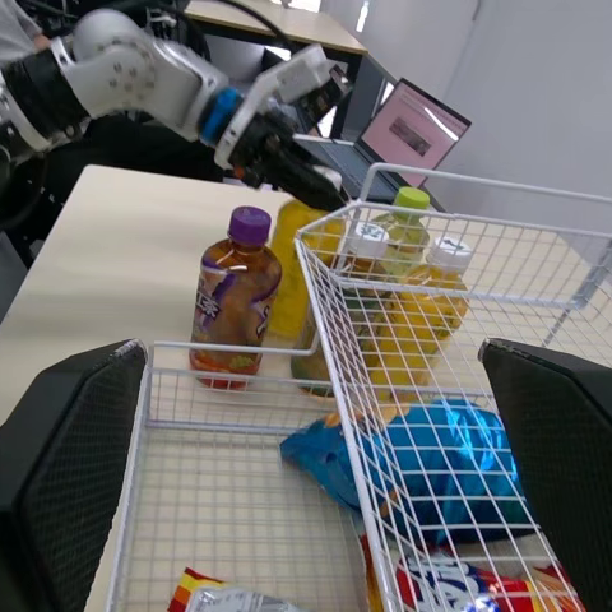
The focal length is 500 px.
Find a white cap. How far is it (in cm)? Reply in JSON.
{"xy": [450, 254], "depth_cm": 36.3}
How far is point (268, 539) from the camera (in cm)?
31.7
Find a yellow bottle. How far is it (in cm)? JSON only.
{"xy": [295, 216], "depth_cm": 40.8}
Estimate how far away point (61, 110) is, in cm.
35.9
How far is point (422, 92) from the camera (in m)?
1.171
